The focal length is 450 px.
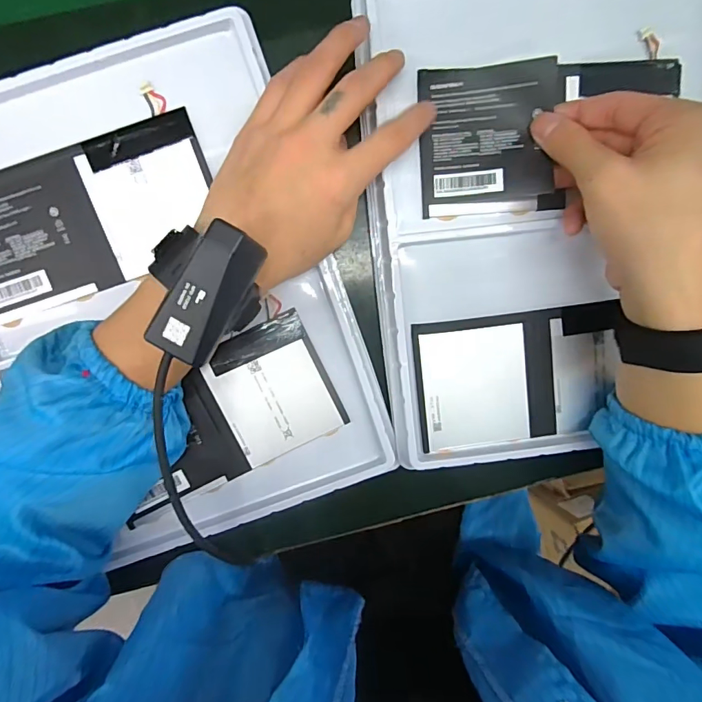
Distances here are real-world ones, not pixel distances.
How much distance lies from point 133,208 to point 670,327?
328mm

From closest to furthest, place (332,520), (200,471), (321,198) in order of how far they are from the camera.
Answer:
(321,198) < (200,471) < (332,520)

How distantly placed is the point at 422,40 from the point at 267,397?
0.256 m

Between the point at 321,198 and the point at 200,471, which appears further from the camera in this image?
the point at 200,471

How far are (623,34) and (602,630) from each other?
0.370m

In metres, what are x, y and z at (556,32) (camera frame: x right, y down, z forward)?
(0.134, -0.209, 0.293)

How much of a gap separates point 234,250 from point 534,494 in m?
0.866

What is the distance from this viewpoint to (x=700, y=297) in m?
0.239

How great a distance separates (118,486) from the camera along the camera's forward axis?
0.290 m

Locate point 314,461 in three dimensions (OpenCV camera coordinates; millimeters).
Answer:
(-27, 80, 326)

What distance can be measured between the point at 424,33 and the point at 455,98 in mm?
45

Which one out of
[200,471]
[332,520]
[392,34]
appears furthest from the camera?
[332,520]

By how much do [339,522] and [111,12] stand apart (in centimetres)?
40.1

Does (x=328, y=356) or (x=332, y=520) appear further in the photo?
(x=332, y=520)

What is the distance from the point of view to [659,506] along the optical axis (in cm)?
27.8

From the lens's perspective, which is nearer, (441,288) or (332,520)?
(441,288)

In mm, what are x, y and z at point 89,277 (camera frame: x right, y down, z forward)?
(-175, -48, 292)

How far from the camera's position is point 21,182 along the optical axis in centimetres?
28.1

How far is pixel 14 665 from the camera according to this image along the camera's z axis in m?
0.187

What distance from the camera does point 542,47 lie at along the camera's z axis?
29.6cm

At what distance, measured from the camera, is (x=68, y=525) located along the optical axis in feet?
0.864

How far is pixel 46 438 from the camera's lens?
0.754 feet

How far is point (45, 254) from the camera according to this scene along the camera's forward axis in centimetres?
28.6
